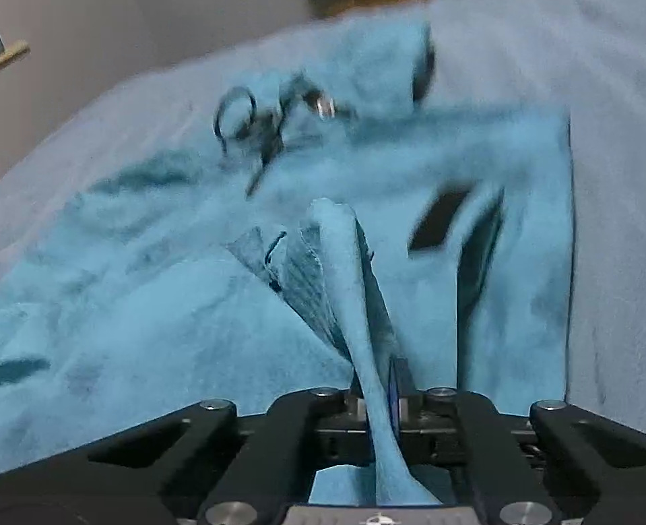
Estimate the camera's range to the point at (601,304).
24.7 centimeters

For the point at (448,151) and the point at (250,155), which is farther from the camera?
the point at (250,155)

From where this photo was taken, how far away is the point at (583,44)?
40.8 centimeters

How much distance separates the camera from the point at (409,75)?
49.6 centimeters

